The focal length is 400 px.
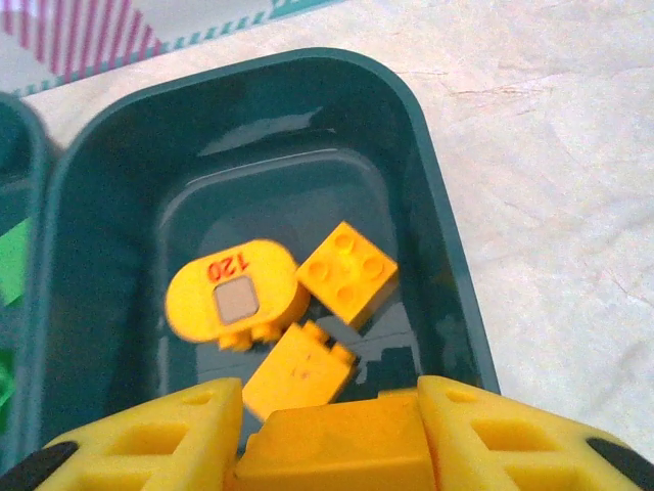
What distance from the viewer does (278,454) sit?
7.8 centimetres

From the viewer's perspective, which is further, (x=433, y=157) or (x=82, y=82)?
(x=82, y=82)

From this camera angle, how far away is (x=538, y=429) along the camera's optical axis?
0.069 m

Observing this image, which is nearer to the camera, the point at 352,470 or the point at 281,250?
the point at 352,470

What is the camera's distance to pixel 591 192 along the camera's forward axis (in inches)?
7.97

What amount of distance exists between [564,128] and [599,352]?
117 millimetres

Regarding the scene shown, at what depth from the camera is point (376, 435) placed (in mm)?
80

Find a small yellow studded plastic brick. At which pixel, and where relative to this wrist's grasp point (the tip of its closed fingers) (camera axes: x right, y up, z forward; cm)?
(327,450), offset (0.0, -0.4, -1.6)

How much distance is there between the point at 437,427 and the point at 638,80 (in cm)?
24.0

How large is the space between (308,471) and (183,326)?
0.398 feet

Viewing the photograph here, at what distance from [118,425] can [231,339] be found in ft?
0.359

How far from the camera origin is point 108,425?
6.8 centimetres

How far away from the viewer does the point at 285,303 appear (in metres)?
0.175

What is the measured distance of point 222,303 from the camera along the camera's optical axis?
0.588ft

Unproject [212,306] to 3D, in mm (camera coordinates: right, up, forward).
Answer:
(-49, -27, 180)

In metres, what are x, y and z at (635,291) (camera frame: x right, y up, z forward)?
(0.146, -0.021, 0.186)

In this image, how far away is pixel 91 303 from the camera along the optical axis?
0.179m

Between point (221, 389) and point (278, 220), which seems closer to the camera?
point (221, 389)
